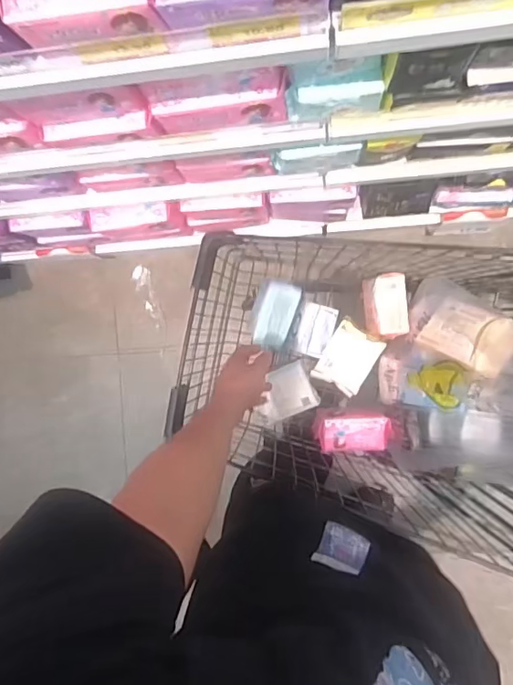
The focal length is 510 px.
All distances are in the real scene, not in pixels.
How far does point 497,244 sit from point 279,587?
1.300m

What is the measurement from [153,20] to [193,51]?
2.95 inches

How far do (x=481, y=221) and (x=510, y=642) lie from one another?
4.060 feet

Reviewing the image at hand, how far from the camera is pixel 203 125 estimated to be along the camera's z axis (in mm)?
752

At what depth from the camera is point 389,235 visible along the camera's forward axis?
1.423m

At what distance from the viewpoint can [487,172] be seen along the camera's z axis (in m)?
1.044

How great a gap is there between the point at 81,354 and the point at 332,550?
1.355 m

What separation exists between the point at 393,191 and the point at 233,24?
77.2cm

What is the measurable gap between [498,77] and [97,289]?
1.315 m

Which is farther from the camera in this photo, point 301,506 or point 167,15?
point 301,506

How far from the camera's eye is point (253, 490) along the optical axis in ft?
2.287

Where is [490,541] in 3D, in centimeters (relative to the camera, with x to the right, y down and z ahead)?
(34.3, 29.1, 75.3)

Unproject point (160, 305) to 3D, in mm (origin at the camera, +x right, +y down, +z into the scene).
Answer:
(-304, -117, 1621)

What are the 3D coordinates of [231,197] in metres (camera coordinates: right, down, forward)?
(-0.056, -0.323, 1.149)

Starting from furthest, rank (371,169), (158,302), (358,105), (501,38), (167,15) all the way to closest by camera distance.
(158,302)
(371,169)
(358,105)
(501,38)
(167,15)

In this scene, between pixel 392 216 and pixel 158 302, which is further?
pixel 158 302

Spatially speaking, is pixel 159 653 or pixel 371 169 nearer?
pixel 159 653

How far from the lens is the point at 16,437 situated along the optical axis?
6.133 feet

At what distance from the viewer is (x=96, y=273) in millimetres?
1658

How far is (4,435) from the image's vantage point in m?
1.896

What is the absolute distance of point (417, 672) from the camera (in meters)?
0.369

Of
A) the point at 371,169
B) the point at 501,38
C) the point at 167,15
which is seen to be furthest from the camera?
the point at 371,169

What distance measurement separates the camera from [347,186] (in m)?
1.113
